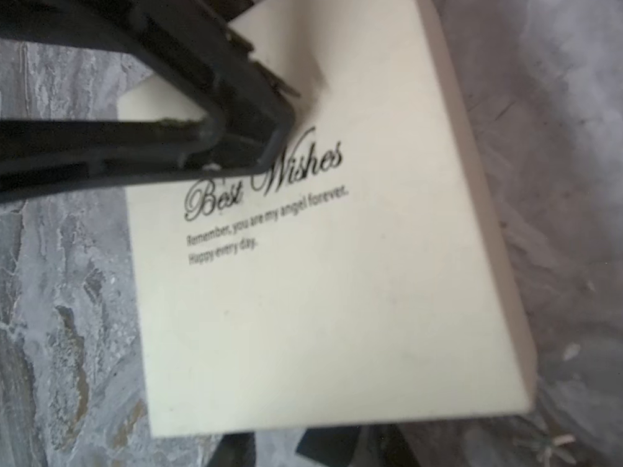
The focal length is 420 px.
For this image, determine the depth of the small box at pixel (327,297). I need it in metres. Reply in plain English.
Roughly 0.075 metres.
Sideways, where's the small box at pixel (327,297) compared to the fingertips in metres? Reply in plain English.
Roughly 0.002 metres to the right for the small box at pixel (327,297).
